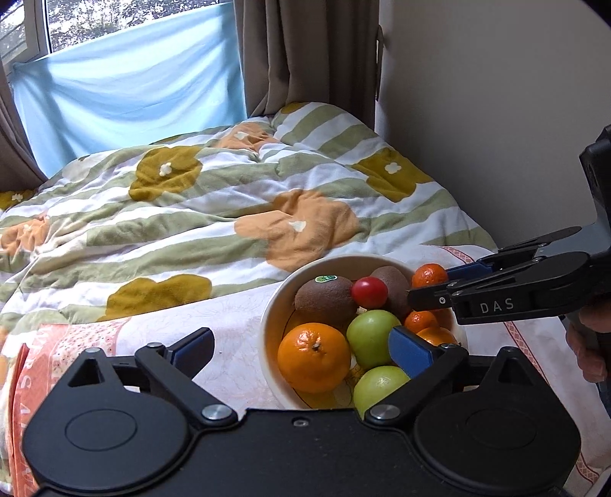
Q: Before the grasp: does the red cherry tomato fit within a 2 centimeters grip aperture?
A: no
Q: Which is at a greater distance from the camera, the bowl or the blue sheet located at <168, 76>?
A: the blue sheet
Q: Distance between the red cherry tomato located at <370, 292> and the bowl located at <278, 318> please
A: around 9 centimeters
